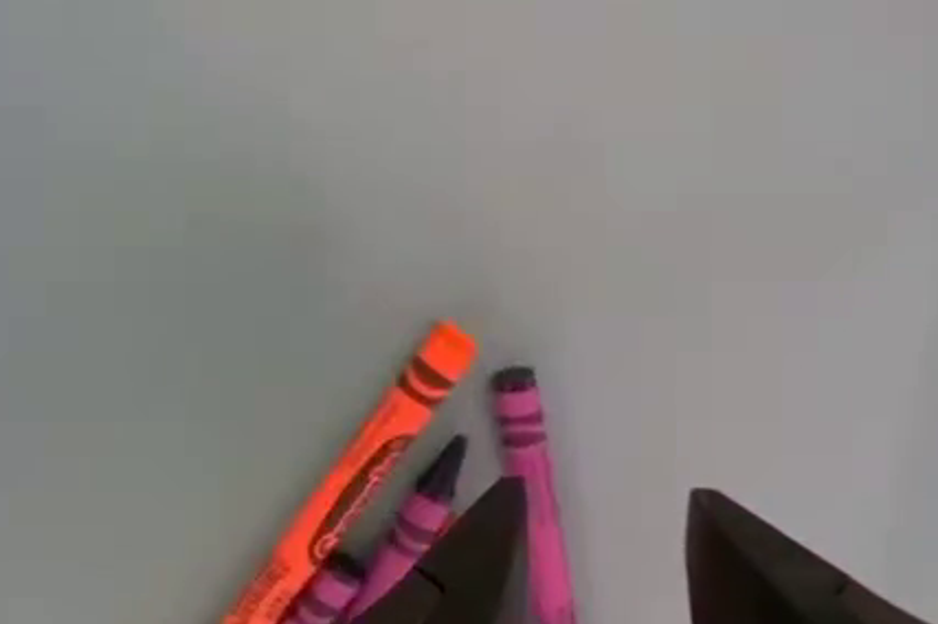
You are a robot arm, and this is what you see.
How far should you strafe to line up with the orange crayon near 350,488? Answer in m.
0.046 metres left to line up with the orange crayon near 350,488.
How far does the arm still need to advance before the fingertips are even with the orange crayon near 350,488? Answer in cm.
2.0 centimetres forward.
